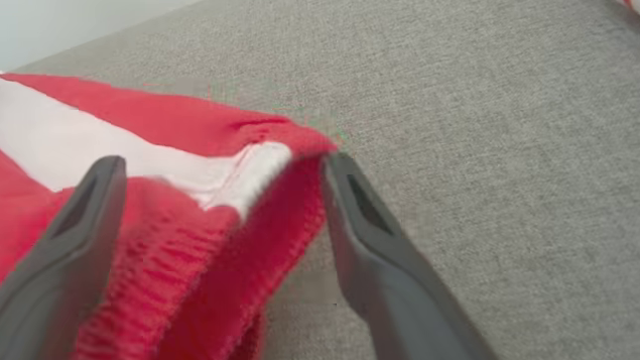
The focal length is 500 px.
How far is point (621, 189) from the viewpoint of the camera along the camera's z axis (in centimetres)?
15.0

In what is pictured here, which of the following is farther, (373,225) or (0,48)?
(0,48)

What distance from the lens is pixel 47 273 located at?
72 millimetres

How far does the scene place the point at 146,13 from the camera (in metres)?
0.520

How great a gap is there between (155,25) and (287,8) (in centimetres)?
10.0

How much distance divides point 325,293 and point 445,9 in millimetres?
150

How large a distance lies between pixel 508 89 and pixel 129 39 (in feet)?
0.782

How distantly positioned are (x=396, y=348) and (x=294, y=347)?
7.0cm

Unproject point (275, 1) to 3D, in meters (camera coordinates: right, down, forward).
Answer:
(-0.027, -0.108, 0.296)

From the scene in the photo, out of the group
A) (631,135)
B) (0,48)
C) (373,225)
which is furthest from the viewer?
(0,48)

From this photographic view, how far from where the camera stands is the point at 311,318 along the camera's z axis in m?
0.143

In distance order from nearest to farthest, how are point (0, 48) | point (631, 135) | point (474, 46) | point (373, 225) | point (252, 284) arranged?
point (373, 225)
point (252, 284)
point (631, 135)
point (474, 46)
point (0, 48)

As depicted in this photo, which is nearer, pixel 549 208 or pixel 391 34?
pixel 549 208

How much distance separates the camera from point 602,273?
0.445 ft

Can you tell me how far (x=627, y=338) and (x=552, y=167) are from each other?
53 mm

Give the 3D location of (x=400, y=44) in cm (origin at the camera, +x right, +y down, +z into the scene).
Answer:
(3.4, -5.9, 22.2)

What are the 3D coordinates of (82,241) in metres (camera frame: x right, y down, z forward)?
(-0.039, 0.010, 0.078)

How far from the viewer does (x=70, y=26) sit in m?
0.518

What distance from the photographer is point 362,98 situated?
201 millimetres

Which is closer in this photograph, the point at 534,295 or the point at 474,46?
the point at 534,295

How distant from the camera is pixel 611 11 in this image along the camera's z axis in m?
0.203

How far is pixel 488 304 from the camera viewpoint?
136 millimetres

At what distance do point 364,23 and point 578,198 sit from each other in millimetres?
133
